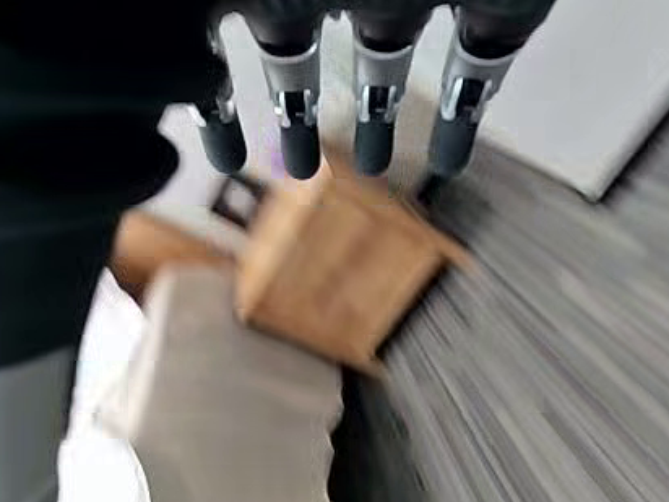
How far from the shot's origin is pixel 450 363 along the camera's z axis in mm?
1010

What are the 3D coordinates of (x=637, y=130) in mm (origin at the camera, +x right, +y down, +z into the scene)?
(488, -194, 857)

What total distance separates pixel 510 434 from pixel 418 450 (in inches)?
8.46

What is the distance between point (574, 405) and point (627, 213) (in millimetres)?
306

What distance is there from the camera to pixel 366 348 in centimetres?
116.2

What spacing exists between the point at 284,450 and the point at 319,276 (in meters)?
0.362

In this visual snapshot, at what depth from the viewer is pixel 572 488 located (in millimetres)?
708

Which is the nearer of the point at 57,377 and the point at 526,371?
the point at 57,377

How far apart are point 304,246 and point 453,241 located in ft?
1.131

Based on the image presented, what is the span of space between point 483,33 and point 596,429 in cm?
74.4

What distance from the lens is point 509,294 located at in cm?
95.3

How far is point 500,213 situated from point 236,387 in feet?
2.054

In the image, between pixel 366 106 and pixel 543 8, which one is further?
pixel 366 106

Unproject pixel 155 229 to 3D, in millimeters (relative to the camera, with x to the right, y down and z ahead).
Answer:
(-445, -52, 1251)

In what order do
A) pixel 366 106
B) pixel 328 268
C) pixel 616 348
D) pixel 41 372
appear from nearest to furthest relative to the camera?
pixel 41 372, pixel 366 106, pixel 616 348, pixel 328 268

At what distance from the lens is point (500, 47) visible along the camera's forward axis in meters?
0.119

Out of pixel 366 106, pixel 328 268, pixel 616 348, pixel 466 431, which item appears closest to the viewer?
pixel 366 106

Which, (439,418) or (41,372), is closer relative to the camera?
(41,372)

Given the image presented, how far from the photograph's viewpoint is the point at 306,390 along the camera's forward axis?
101.3 centimetres

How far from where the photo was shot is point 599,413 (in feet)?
2.365

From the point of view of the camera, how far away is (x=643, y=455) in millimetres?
650

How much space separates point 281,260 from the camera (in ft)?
3.450

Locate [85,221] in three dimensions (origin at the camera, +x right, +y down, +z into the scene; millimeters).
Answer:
(-34, -4, 68)
